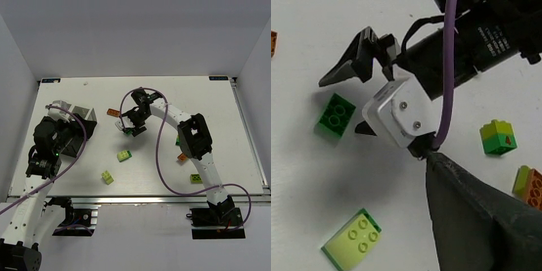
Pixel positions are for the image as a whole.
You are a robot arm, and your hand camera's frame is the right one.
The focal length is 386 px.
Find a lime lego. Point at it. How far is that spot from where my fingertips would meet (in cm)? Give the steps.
Where the fingertips would meet: pixel (336, 160), depth ≈ 14.9 cm
Lime lego: pixel (356, 240), depth ≈ 38.1 cm
Ahead = object depth - fingertip depth = 38.1 - 14.9 = 23.2 cm
Right of the fingertips ≈ 1.1 cm
Down from the fingertips ≈ 10.5 cm
Distance = √(ahead² + right² + down²) = √(23.2² + 1.1² + 10.5²) = 25.5 cm
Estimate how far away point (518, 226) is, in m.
0.075
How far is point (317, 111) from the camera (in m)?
0.458
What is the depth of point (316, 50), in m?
0.495
